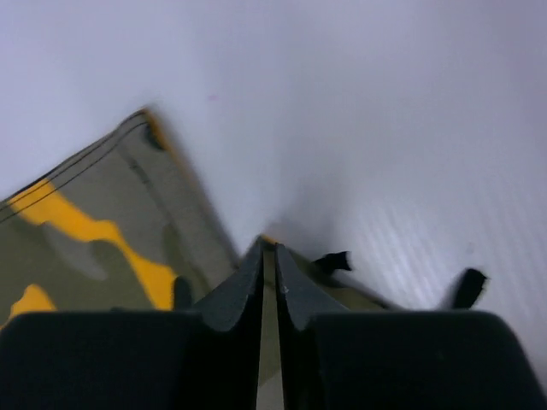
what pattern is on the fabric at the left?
camouflage-style patches
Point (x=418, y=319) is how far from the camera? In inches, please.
1.3
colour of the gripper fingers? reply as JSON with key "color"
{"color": "black"}
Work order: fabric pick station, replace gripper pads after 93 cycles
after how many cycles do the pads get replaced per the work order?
93 cycles
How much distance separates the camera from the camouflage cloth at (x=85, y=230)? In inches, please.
7.5
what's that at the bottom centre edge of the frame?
It's the pair of dark gripper fingers.
